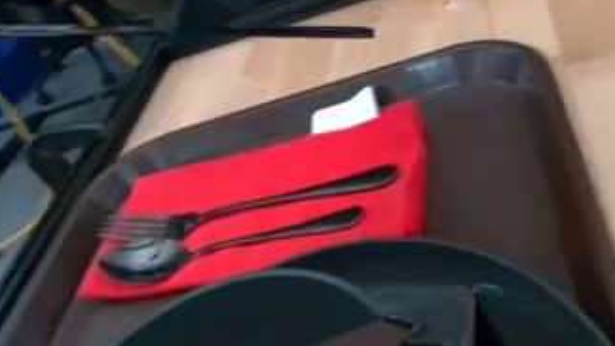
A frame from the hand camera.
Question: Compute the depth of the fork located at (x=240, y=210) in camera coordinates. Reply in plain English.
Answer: Its depth is about 408 mm.

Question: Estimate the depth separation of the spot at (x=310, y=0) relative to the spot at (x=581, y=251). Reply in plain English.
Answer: Roughly 358 mm.

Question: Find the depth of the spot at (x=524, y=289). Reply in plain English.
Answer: Its depth is about 239 mm.

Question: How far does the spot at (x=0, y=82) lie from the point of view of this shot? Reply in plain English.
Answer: It's 3225 mm away.

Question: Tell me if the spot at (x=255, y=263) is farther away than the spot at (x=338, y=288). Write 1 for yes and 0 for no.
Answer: 1

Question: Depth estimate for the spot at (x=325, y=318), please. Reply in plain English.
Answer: Estimated at 224 mm.

